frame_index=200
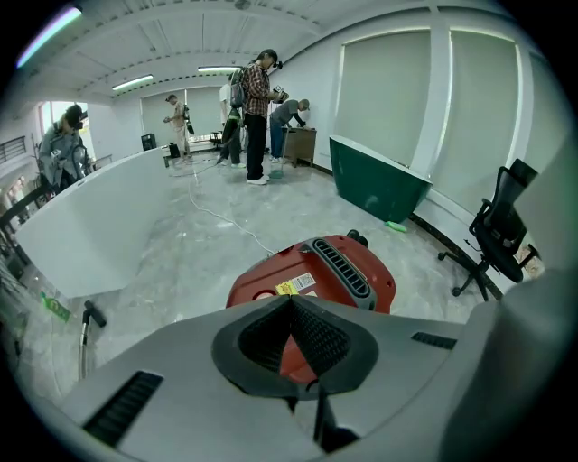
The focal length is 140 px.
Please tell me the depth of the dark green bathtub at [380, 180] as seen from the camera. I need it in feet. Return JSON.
{"value_ft": 3.6}
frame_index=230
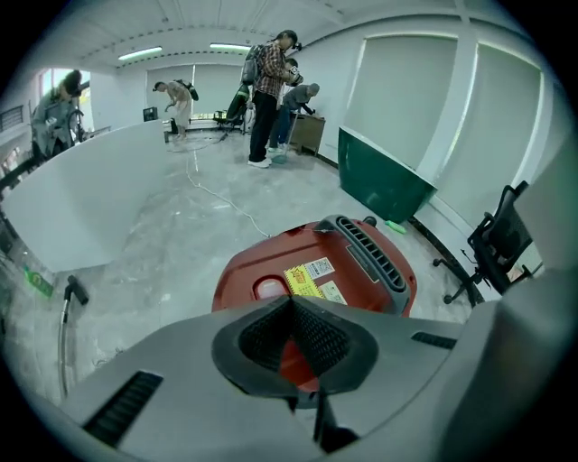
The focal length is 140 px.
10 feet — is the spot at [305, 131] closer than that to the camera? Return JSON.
{"value": true}
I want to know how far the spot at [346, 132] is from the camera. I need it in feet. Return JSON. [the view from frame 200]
{"value_ft": 6.5}
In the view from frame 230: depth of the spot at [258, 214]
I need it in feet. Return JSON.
{"value_ft": 3.0}
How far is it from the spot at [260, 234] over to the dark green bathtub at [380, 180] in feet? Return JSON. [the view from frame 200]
{"value_ft": 3.8}
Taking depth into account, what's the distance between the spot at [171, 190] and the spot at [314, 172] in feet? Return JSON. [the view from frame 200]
{"value_ft": 7.7}
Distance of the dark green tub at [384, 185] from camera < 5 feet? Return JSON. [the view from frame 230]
{"value": true}
